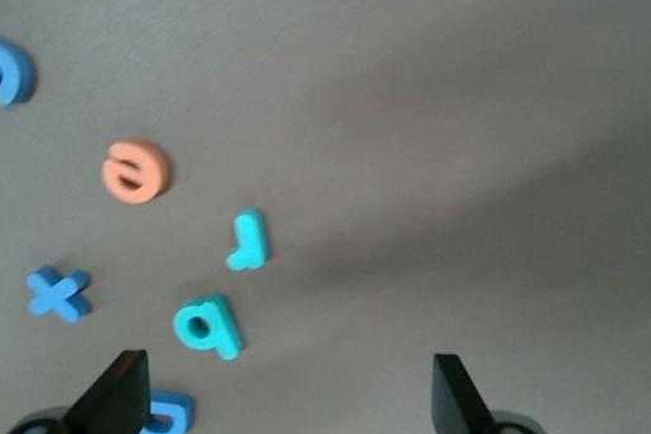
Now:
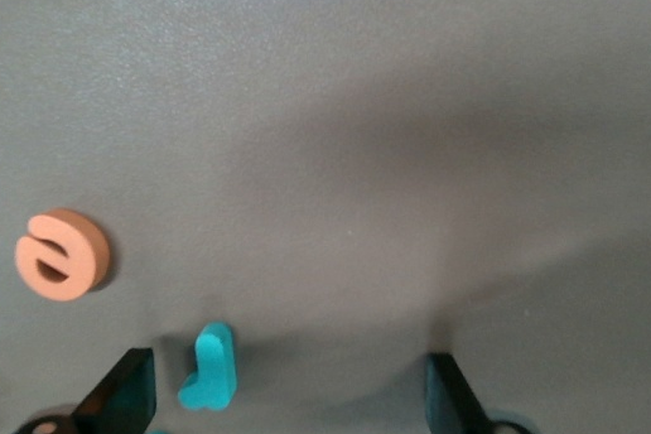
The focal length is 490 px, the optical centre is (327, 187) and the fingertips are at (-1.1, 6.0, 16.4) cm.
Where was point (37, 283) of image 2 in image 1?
[118, 192]
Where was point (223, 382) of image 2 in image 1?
[258, 249]
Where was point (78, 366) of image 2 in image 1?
[153, 252]
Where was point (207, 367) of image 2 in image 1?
[245, 239]
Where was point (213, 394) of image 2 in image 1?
[252, 258]
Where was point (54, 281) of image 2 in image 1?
[131, 190]
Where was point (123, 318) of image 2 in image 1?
[182, 213]
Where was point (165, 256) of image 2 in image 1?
[210, 166]
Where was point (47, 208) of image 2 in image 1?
[122, 138]
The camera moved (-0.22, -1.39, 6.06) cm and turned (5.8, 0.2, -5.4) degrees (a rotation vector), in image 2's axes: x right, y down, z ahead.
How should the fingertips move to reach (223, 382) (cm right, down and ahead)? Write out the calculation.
In image 1: (258, 249)
Lens distortion: small
With the camera's turn undone = (258, 249) rotated by (-5.8, -0.2, 5.4) degrees = (247, 293)
Shift in y = 293 - 382 = -89 px
Pixels from centre = 293 - 187 = 106 px
Depth = (focal length * move down - pixels from centre * move ahead) / shift = (490 * (-1.39) - 106 * 6.06) / (-89) = (-681.1 - 642.36) / (-89) = -1323.46 / (-89) = 14.9 cm
Right of the camera = (x - centre x) * depth / focal length = (223 - 327) * 14.9 / 490 = -3.2 cm
Down from the camera = (y - centre y) * depth / focal length = (382 - 187) * 14.9 / 490 = 5.9 cm
Offset = (right, down, depth) - fingertips = (-3.2, 5.9, 14.9) - (-1.1, 6.0, 16.4) = (-2.1, -0.1, -1.5) cm
Between the fingers? maybe
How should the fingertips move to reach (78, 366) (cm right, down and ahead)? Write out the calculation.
In image 1: (153, 252)
Lens distortion: small
With the camera's turn undone = (153, 252) rotated by (-5.8, -0.2, 5.4) degrees = (140, 286)
Shift in y = 286 - 366 = -80 px
Pixels from centre = 286 - 187 = 99 px
Depth = (focal length * move down - pixels from centre * move ahead) / shift = (490 * (-1.39) - 99 * 6.06) / (-80) = (-681.1 - 599.94) / (-80) = -1281.04 / (-80) = 16.0 cm
Right of the camera = (x - centre x) * depth / focal length = (78 - 327) * 16.0 / 490 = -8.1 cm
Down from the camera = (y - centre y) * depth / focal length = (366 - 187) * 16.0 / 490 = 5.8 cm
Offset = (right, down, depth) - fingertips = (-8.1, 5.8, 16.0) - (-1.1, 6.0, 16.4) = (-7.0, -0.2, -0.4) cm
Between the fingers? no
